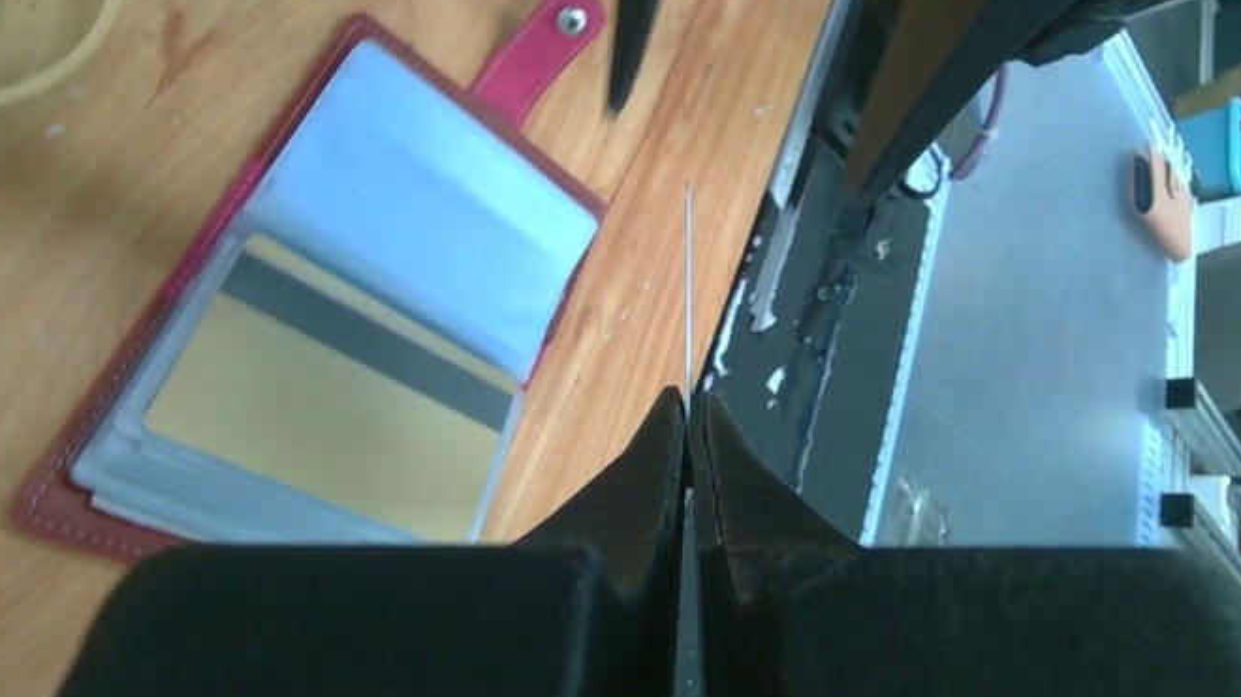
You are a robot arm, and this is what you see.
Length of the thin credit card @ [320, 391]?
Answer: End to end, the thin credit card @ [320, 391] spans about 8.4 cm.
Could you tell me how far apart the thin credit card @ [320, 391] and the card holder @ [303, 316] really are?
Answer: Taking depth into account, the thin credit card @ [320, 391] and the card holder @ [303, 316] are 2.0 cm apart.
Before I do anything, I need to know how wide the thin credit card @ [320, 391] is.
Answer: To fit around the thin credit card @ [320, 391], the fingers should spread 5.2 cm.
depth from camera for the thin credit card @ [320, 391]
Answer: The distance between the lens and the thin credit card @ [320, 391] is 20.5 cm.
